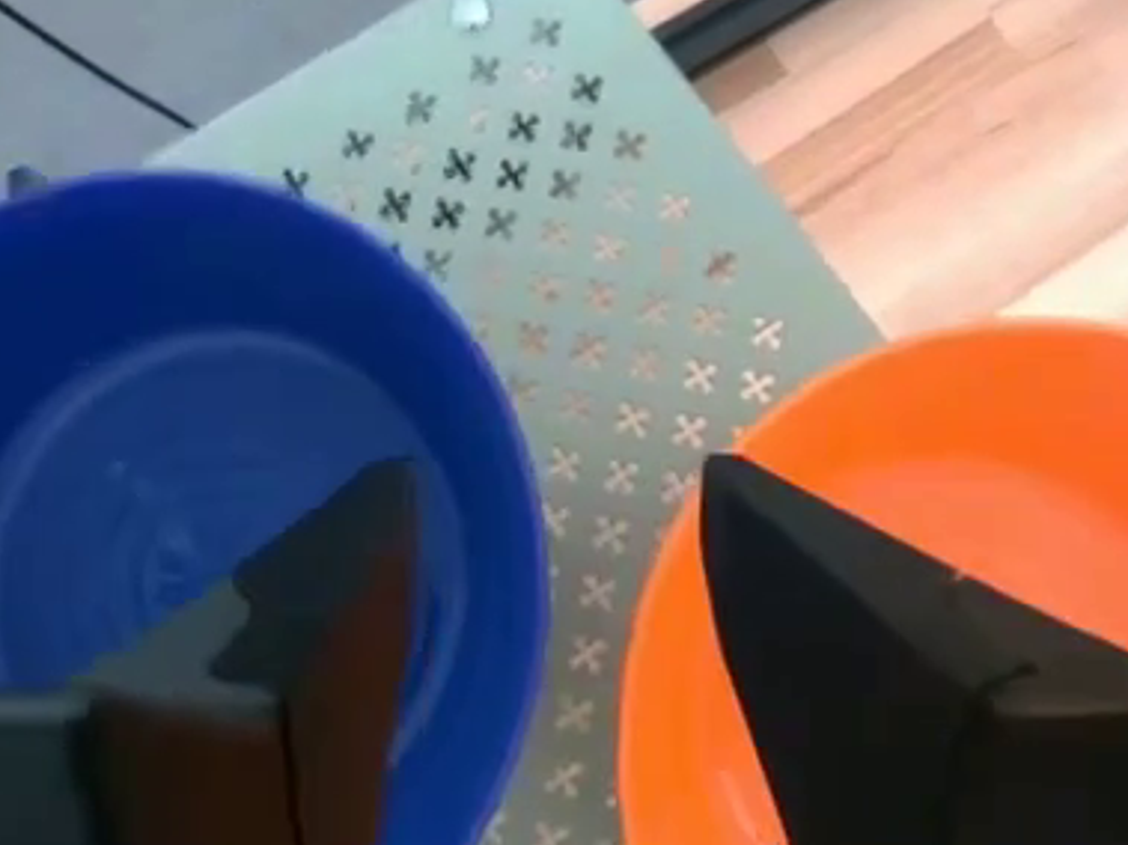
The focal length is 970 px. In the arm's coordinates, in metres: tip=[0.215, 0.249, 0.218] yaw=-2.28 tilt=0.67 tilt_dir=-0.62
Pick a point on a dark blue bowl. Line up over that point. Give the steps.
Dark blue bowl: pixel (96, 495)
Where the gripper would land: (563, 570)
Offset right in the picture: about -0.090 m
Offset up in the picture: about 0.015 m
Picture right, in the arm's axes = (cos(yaw), sin(yaw)) = (cos(-2.28), sin(-2.28)) = (-0.651, -0.759)
Picture up, in the arm's axes = (-sin(yaw), cos(yaw)) = (0.759, -0.651)
Move = offset right * picture right + offset up * picture up = -0.090 * (-0.651, -0.759) + 0.015 * (0.759, -0.651) = (0.070, 0.059) m
Target = tip + move = (0.215, 0.249) + (0.070, 0.059) = (0.285, 0.308) m
Distance to move = sqrt(0.070^2 + 0.059^2) = 0.092 m
Lined up before moving (within 0.02 m)? 0.092 >= 0.02, so no
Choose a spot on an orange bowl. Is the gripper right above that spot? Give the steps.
Orange bowl: pixel (1066, 510)
Where the gripper would land: (563, 570)
Offset right in the picture: about 0.089 m
Offset up in the picture: about 0.008 m
Picture right, in the arm's axes = (cos(yaw), sin(yaw)) = (cos(-2.28), sin(-2.28)) = (-0.651, -0.759)
Picture up, in the arm's axes = (-sin(yaw), cos(yaw)) = (0.759, -0.651)
Move = offset right * picture right + offset up * picture up = 0.089 * (-0.651, -0.759) + 0.008 * (0.759, -0.651) = (-0.052, -0.073) m
Target = tip + move = (0.215, 0.249) + (-0.052, -0.073) = (0.163, 0.176) m
Distance to move = sqrt((-0.052)^2 + (-0.073)^2) = 0.090 m
Lined up (within 0.02 m)? 0.090 >= 0.02, so no
